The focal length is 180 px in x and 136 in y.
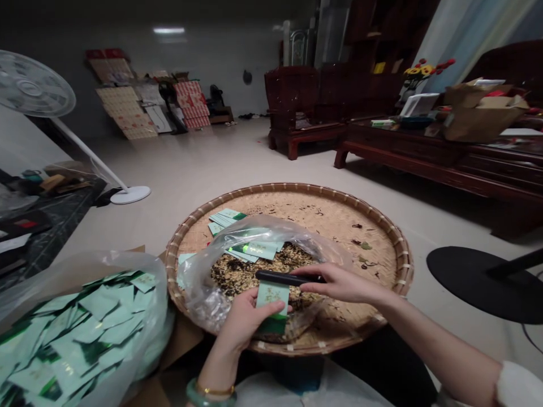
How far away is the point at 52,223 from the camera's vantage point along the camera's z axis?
1234 mm

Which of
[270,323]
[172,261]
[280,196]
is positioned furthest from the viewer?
[280,196]

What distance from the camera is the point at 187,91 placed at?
3879 millimetres

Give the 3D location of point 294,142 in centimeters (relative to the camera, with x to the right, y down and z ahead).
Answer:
(23.9, -87.9, 193.7)

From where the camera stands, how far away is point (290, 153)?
6.756 ft

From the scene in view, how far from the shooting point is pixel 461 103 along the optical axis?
3.105ft

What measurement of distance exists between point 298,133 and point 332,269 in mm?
1947

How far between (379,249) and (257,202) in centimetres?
48.1

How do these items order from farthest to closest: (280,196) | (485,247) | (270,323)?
(485,247) > (280,196) > (270,323)

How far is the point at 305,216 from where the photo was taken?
0.67m

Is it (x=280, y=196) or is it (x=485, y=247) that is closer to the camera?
(x=280, y=196)

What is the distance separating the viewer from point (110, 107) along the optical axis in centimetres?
323.6

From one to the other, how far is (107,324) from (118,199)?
1.72m

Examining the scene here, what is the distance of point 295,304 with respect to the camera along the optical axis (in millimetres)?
383

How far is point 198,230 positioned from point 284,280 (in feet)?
1.50

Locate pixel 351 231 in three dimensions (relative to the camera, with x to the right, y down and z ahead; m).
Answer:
(0.261, 0.122, 0.597)

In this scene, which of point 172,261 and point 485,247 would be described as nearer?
point 172,261

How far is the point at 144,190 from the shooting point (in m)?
1.70

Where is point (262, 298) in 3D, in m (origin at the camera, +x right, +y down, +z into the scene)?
(-0.017, 0.226, 0.316)

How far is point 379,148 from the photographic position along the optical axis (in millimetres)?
1469

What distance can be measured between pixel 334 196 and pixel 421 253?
0.79m

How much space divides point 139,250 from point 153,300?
0.48 metres

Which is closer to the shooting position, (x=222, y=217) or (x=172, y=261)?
(x=172, y=261)
